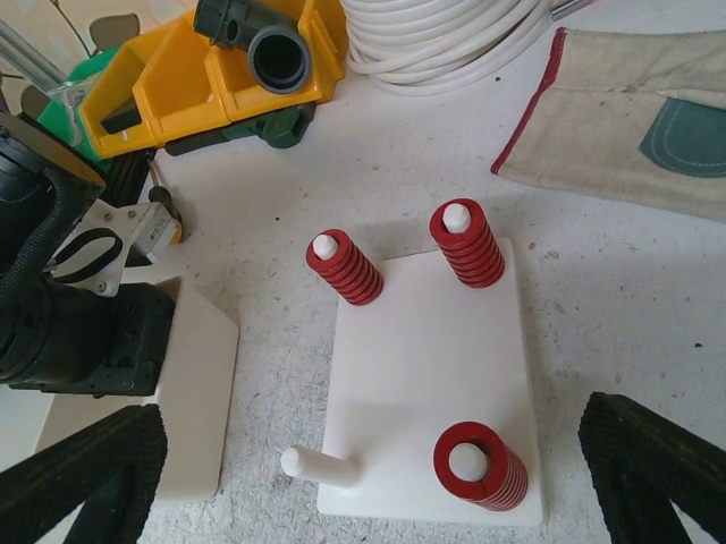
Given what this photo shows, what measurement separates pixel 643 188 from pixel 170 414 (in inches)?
12.36

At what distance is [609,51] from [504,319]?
210 millimetres

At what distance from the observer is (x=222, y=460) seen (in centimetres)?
30.6

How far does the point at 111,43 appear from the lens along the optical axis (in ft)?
2.081

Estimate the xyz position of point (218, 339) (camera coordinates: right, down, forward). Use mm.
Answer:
(-105, 51, 326)

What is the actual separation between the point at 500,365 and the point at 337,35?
1.289 ft

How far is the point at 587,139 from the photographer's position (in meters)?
0.288

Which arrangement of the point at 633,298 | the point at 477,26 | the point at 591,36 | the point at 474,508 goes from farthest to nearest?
the point at 477,26, the point at 591,36, the point at 633,298, the point at 474,508

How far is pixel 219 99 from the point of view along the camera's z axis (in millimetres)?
472

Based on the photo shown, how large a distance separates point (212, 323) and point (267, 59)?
0.831 feet

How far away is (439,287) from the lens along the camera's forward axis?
0.925 feet

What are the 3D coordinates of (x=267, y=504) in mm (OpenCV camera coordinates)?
(-58, 148, 275)

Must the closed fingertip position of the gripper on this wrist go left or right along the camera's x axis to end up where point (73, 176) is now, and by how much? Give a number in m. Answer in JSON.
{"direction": "left", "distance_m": 0.127}

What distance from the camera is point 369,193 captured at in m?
0.370

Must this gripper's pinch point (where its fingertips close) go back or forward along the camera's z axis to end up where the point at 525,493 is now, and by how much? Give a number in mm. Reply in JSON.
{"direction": "forward", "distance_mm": 105}

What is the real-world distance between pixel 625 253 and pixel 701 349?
63mm

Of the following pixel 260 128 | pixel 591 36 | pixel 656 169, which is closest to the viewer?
pixel 656 169

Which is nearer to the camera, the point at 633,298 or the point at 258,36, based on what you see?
the point at 633,298

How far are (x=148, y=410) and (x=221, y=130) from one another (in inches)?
18.35

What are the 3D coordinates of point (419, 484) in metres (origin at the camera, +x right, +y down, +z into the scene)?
(0.031, 0.111, 0.226)

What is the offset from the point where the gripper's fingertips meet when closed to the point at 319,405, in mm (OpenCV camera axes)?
(-28, 57, 197)

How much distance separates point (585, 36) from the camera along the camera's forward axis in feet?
1.034

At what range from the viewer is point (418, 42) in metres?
0.367

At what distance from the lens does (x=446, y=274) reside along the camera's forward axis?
0.283 metres

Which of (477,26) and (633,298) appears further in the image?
(477,26)

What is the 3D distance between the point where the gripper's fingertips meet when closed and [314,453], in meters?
0.127
